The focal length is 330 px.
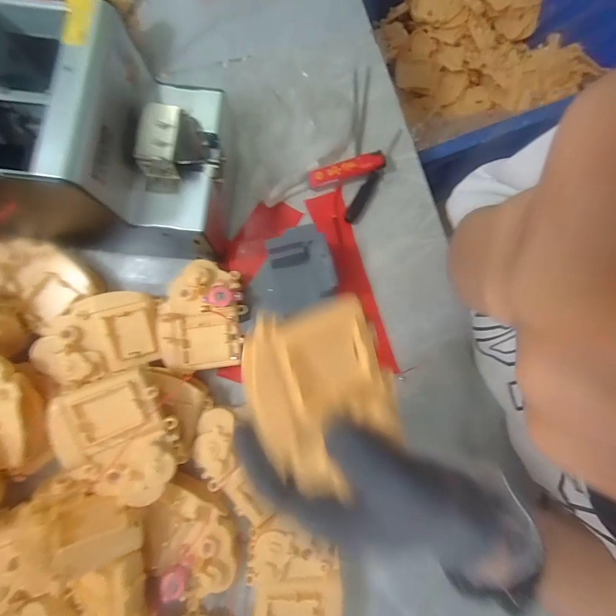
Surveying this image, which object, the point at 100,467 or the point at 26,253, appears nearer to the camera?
the point at 100,467

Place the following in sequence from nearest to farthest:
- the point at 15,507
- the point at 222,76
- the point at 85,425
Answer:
the point at 85,425 < the point at 15,507 < the point at 222,76

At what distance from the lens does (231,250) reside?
32.7cm

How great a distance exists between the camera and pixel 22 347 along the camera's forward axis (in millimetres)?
290

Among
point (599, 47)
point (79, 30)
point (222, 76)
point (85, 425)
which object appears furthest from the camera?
point (599, 47)

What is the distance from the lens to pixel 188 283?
0.30 meters

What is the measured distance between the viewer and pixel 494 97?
55.9 cm

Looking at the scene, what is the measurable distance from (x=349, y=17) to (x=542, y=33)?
46.0 centimetres

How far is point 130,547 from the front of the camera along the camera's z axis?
0.774ft

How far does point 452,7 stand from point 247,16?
17.66 inches

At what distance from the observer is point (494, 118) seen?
1.933ft

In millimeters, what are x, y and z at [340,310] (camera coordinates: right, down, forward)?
(17, 1, 173)

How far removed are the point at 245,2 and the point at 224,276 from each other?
335 millimetres

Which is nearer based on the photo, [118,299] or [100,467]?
[100,467]

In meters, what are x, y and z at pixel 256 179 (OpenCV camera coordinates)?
(-0.055, -0.136, 0.349)

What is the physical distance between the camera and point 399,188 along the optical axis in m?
0.35

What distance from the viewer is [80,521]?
23.6 centimetres

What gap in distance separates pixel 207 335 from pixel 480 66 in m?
0.67

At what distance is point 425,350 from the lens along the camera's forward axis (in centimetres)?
32.6

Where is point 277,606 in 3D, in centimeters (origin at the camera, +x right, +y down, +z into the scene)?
(-2.4, 22.7, 25.8)

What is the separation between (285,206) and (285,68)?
16.6cm

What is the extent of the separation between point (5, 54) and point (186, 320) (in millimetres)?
226

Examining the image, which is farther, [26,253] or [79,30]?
[26,253]
